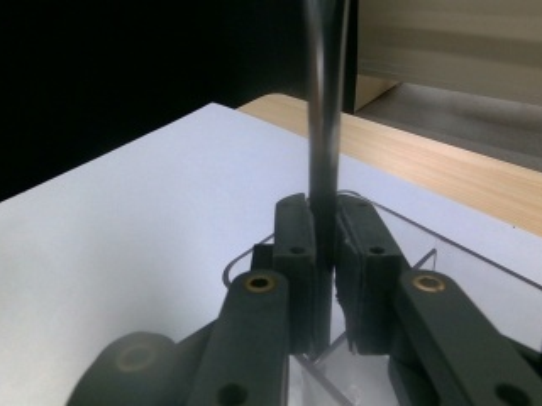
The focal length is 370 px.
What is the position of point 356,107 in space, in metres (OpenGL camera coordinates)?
(0.426, 0.475, -1.803)

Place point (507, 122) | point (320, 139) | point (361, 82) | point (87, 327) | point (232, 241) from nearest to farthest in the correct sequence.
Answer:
point (320, 139)
point (87, 327)
point (232, 241)
point (507, 122)
point (361, 82)

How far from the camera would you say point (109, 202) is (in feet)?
1.175

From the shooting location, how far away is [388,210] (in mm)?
276

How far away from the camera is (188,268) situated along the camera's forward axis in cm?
26.9

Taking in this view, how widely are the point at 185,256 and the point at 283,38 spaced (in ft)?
2.748

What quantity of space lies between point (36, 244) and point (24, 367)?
128 mm

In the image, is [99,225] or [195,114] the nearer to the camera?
[99,225]

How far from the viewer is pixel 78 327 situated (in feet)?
0.806

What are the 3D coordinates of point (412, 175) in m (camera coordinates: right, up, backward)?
(0.131, 0.026, -0.334)

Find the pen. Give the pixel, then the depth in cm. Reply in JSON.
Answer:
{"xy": [324, 127], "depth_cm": 7.5}

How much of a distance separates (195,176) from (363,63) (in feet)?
4.511

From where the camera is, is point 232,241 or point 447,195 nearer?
point 232,241

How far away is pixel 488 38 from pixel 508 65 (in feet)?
0.353

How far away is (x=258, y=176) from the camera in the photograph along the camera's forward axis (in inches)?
13.55

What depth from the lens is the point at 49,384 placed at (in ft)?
0.712

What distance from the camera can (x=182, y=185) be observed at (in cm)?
35.7

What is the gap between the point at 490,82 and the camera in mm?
1189
